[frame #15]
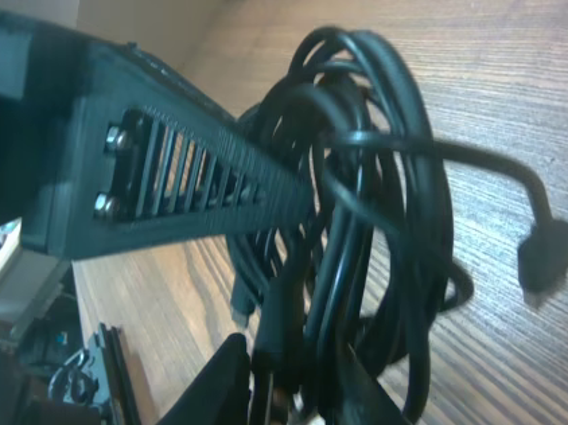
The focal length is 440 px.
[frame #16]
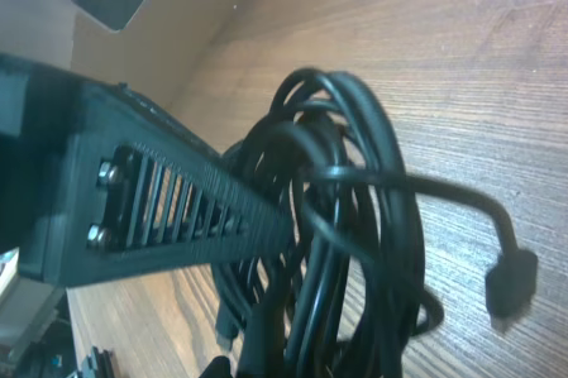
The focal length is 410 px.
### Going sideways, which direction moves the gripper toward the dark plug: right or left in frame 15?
Right.

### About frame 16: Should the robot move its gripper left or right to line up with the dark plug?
Right.

